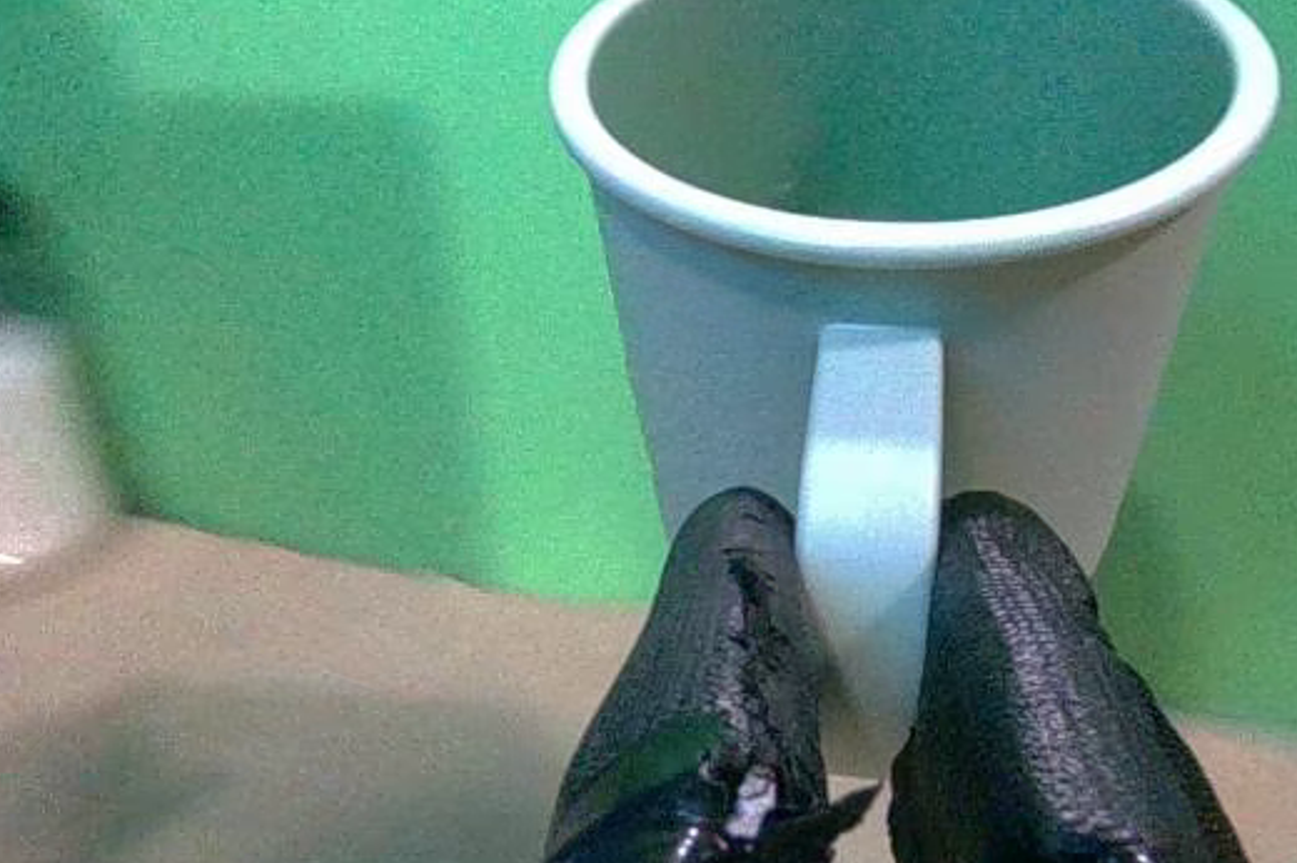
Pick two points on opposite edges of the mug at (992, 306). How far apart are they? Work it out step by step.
Physical size ≈ 6.7 cm
Endpoints: (637, 402), (1199, 251)
Size in pixels = sqrt((1199 - 637)^2 + (402 - 251)^2) = 582 px
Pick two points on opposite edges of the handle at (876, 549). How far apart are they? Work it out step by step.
Physical size ≈ 1.1 cm
Endpoints: (796, 545), (933, 553)
Size in pixels = sqrt((933 - 796)^2 + (553 - 545)^2) = 137 px
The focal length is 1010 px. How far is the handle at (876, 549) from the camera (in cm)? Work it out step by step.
Depth = focal length * physical size / size in pixels = 1010 * 1.1 / 137 = 8.1 cm
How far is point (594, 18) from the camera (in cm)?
12.4
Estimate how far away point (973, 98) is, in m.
0.149
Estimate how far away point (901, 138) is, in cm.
15.6
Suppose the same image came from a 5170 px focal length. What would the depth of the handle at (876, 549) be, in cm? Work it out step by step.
Depth = focal length * physical size / size in pixels = 5170 * 1.1 / 137 = 41.5 cm
